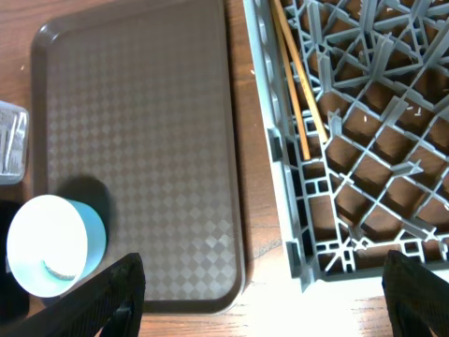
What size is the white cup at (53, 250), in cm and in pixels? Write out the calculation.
Real size ≈ 12.5 cm
Endpoints: (42, 296), (66, 200)
Apparent size = sqrt((66 - 42)^2 + (296 - 200)^2) = 99 px
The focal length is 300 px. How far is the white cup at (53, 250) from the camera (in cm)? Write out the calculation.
Distance = focal length * real size / apparent size = 300 * 12.5 / 99 = 37.9 cm
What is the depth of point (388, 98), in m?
0.33
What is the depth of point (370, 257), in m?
0.32
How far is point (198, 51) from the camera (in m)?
0.39
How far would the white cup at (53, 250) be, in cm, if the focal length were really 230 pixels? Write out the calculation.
Distance = focal length * real size / apparent size = 230 * 12.5 / 99 = 29.0 cm
